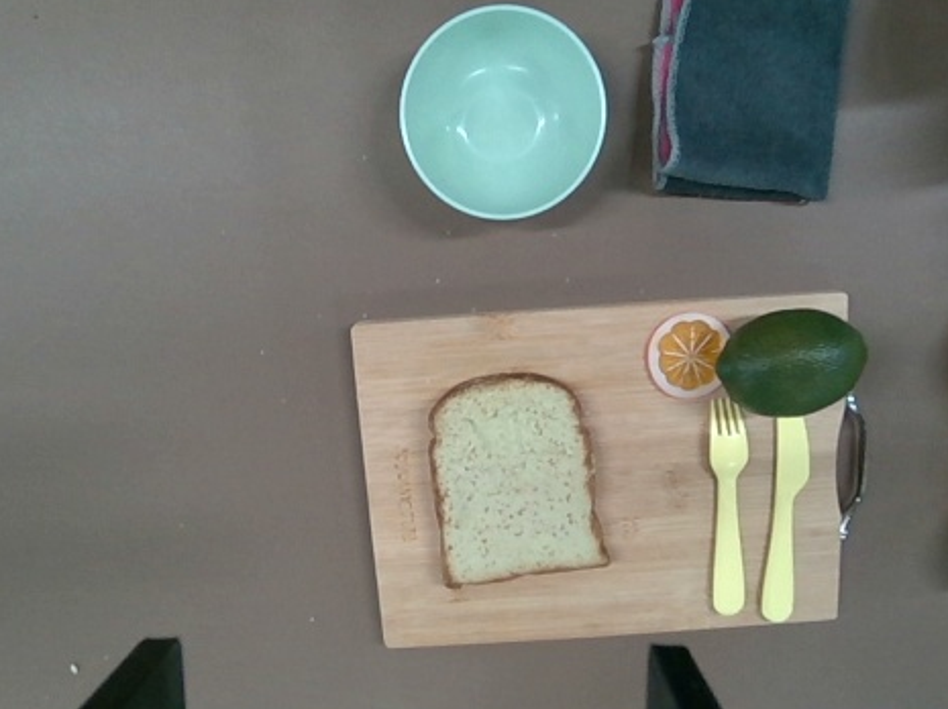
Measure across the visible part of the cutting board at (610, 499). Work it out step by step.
Physical span ≈ 23.7 cm
Edge pixels: (598, 308), (620, 633)
Span in pixels = √((620 - 598)² + (633 - 308)²) = 326 px
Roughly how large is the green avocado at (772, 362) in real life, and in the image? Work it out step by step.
Physical span ≈ 8.4 cm
Edge pixels: (718, 362), (865, 362)
Span in pixels = 865 - 718 = 147 px
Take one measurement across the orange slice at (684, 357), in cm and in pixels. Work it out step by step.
Physical span ≈ 5.5 cm
Edge pixels: (677, 395), (694, 313)
Span in pixels = √((694 - 677)² + (395 - 313)²) = 84 px
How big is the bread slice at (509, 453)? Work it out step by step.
Physical span ≈ 14.3 cm
Edge pixels: (498, 376), (527, 574)
Span in pixels = √((527 - 498)² + (574 - 376)²) = 200 px
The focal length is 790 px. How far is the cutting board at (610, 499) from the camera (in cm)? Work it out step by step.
Depth = focal length × physical span / span in pixels = 790 × 23.7 / 326 = 57.4 cm
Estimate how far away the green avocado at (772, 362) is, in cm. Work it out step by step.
Depth = focal length × physical span / span in pixels = 790 × 8.4 / 147 = 45.1 cm
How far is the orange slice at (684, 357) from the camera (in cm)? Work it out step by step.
Depth = focal length × physical span / span in pixels = 790 × 5.5 / 84 = 51.7 cm
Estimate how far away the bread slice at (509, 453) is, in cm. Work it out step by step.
Depth = focal length × physical span / span in pixels = 790 × 14.3 / 200 = 56.5 cm
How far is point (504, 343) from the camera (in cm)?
52.6
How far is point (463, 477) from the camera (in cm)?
54.2
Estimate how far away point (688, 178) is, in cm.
49.1
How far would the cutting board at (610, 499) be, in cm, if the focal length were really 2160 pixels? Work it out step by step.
Depth = focal length × physical span / span in pixels = 2160 × 23.7 / 326 = 157.0 cm
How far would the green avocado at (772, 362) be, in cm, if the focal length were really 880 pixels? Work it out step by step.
Depth = focal length × physical span / span in pixels = 880 × 8.4 / 147 = 50.3 cm
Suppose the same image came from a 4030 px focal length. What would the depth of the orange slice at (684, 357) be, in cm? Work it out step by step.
Depth = focal length × physical span / span in pixels = 4030 × 5.5 / 84 = 263.9 cm
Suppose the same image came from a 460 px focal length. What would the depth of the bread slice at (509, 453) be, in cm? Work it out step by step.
Depth = focal length × physical span / span in pixels = 460 × 14.3 / 200 = 32.9 cm
